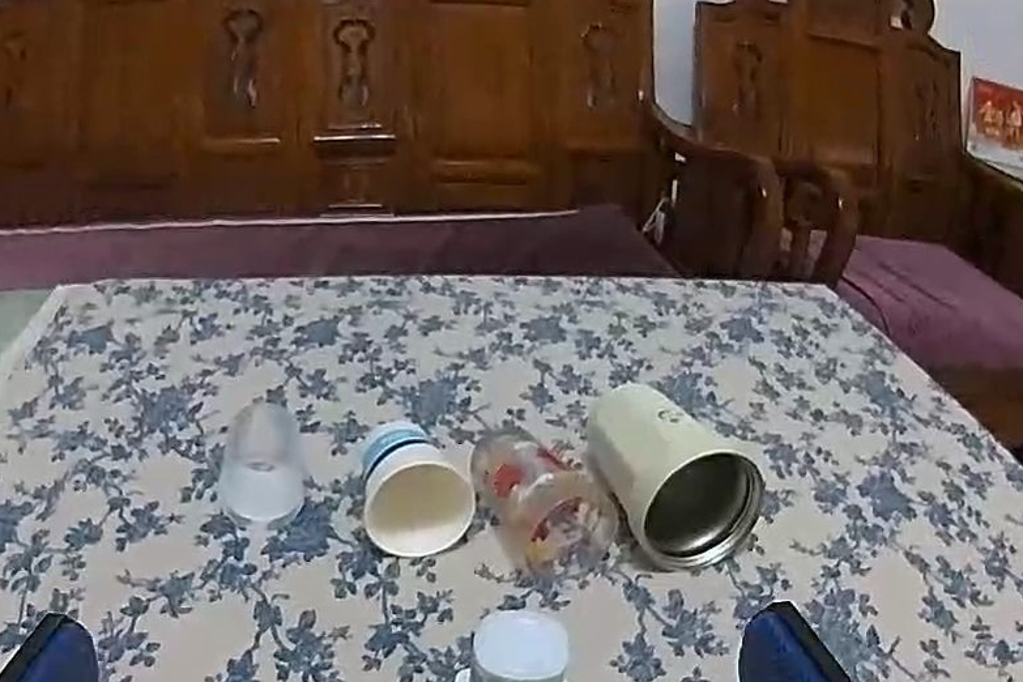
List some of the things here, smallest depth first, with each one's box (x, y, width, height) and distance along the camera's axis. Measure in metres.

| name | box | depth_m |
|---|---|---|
| paper cup | [361, 421, 115, 137] | 0.514 |
| paper cup | [589, 383, 174, 187] | 0.535 |
| clear plastic cup | [218, 401, 88, 123] | 0.537 |
| clear glass jar | [472, 426, 145, 148] | 0.551 |

